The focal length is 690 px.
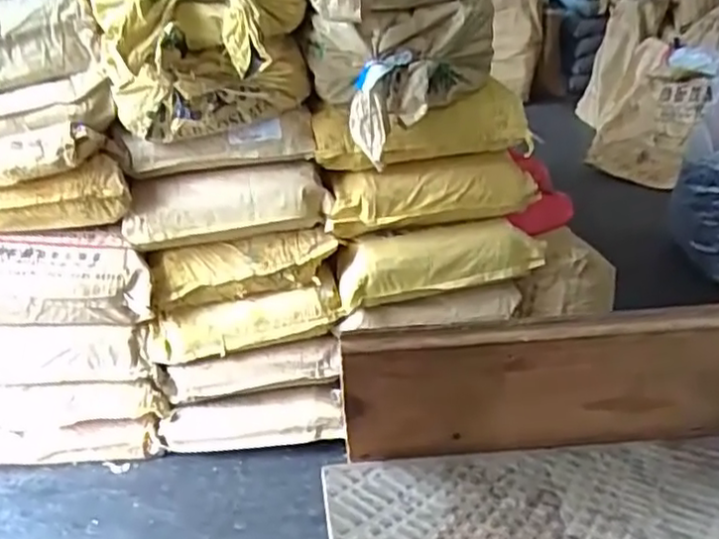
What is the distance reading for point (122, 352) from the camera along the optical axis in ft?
4.634

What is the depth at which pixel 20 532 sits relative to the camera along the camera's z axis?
4.464 feet

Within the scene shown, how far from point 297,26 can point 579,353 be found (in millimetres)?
978

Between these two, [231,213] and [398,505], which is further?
[231,213]

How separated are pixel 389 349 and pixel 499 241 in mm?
1047

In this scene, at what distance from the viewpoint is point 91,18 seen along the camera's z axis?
1161 mm

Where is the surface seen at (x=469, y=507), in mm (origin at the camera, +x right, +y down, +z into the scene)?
(70, 152, 451)

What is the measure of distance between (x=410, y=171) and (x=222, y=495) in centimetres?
77.7

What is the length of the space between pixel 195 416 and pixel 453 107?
0.847 meters

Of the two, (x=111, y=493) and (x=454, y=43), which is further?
(x=111, y=493)

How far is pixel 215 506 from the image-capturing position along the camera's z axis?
142.1cm

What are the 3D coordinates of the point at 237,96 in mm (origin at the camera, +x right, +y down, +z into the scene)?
(-220, -312, 1229)

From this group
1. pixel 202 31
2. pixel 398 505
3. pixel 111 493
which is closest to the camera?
pixel 398 505

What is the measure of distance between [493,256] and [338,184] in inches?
14.20

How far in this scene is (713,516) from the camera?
1.469 feet

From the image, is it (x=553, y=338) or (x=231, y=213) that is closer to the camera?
(x=553, y=338)

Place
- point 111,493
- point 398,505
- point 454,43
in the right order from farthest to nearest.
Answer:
point 111,493 → point 454,43 → point 398,505

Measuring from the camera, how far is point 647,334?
0.466 metres

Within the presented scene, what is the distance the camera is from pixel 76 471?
1486 millimetres

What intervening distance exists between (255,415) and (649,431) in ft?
3.667

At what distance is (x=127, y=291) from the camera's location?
52.85 inches

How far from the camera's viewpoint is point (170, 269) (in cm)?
137.1

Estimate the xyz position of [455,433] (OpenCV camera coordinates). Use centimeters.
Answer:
(6.6, 11.4, 48.9)
